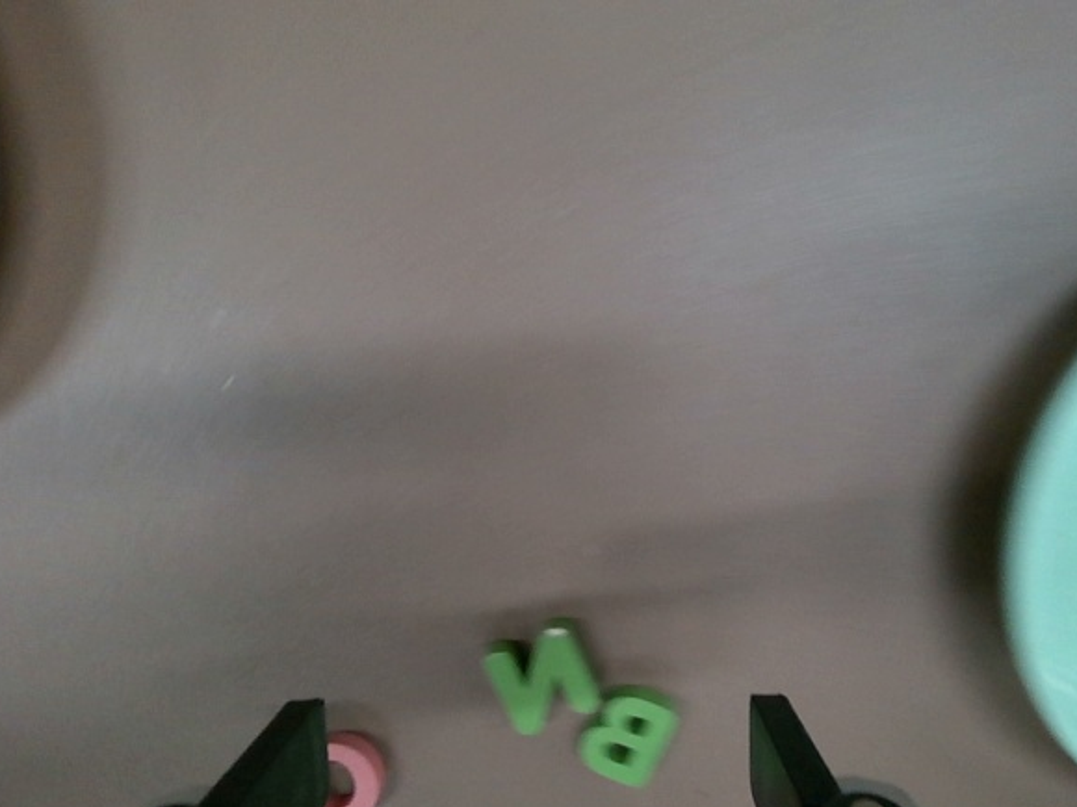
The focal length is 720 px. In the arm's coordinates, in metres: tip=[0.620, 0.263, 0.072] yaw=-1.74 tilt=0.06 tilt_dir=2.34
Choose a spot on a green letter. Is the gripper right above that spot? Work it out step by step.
Green letter: pixel (557, 663)
Going straight down, the gripper lands at: (558, 593)
Offset right in the image: about -0.001 m
Offset up in the image: about -0.020 m
Image right, in the arm's axes = (cos(yaw), sin(yaw)) = (cos(-1.74), sin(-1.74)) = (-0.168, -0.986)
Image up, in the arm's axes = (-sin(yaw), cos(yaw)) = (0.986, -0.168)
Move = offset right * image right + offset up * image up = -0.001 * (-0.168, -0.986) + (-0.020) * (0.986, -0.168) = (-0.020, 0.004) m
Target = tip + move = (0.620, 0.263) + (-0.020, 0.004) = (0.600, 0.267) m
Distance to move = sqrt((-0.020)^2 + 0.004^2) = 0.02040 m
Lined up (within 0.02 m)? 0.02040 >= 0.02, so no
